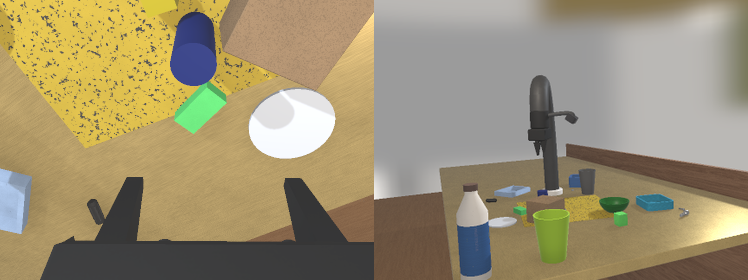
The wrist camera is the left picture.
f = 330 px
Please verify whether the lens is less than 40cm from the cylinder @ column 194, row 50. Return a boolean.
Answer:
true
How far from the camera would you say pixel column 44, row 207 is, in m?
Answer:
approximately 0.478m
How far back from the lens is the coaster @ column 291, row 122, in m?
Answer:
approximately 0.367m
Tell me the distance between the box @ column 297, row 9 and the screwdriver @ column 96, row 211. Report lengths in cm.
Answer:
approximately 36.0cm
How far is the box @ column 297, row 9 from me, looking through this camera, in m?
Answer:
approximately 0.228m
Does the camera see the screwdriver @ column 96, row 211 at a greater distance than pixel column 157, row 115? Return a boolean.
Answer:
true
